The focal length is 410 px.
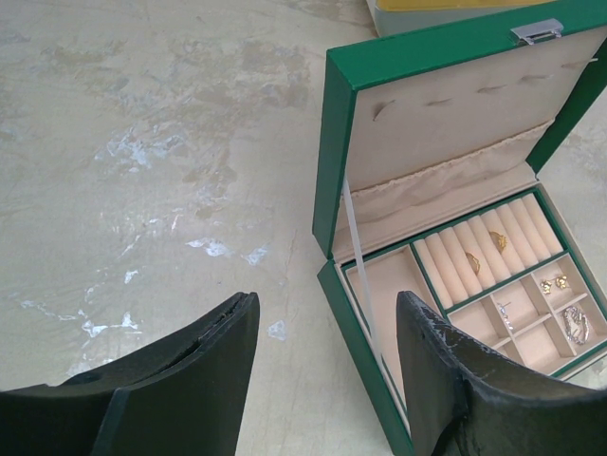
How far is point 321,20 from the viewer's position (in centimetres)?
47.2

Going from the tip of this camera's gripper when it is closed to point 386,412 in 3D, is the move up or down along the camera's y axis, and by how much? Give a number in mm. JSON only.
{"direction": "down", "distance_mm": 122}

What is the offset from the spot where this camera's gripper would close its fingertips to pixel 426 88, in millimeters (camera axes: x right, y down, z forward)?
(63, -107, 81)

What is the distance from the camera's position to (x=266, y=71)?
44.1 centimetres

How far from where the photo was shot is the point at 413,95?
23.1 cm

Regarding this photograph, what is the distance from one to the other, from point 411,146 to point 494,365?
0.712ft

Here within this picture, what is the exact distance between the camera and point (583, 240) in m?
0.425

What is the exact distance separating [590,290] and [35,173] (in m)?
0.507

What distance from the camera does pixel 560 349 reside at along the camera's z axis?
0.337 meters

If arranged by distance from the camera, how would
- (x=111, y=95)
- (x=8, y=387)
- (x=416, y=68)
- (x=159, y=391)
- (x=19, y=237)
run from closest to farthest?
(x=159, y=391), (x=416, y=68), (x=8, y=387), (x=19, y=237), (x=111, y=95)

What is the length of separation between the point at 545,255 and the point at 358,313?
0.623ft

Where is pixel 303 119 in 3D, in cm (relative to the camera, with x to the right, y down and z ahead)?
(0.2, -11.3, 42.8)

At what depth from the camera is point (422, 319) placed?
107mm

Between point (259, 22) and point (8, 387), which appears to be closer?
point (8, 387)

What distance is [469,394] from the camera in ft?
0.204

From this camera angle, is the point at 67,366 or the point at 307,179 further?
the point at 307,179

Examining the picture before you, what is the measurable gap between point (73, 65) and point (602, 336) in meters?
0.557

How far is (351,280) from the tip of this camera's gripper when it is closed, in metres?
0.181

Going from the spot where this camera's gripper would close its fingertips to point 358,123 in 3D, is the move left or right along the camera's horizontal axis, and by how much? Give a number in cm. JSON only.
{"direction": "right", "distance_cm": 2.3}

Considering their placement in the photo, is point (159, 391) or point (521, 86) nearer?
point (159, 391)

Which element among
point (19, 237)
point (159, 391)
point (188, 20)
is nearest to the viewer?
point (159, 391)

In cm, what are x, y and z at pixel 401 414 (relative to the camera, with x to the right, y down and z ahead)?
(7.3, 13.7, 29.1)

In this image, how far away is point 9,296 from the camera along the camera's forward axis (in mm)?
346

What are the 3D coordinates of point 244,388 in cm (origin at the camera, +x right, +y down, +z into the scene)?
(-1.8, 5.0, 12.9)

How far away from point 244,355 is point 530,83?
0.269m

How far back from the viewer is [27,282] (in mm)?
351

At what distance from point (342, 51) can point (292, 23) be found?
313 mm
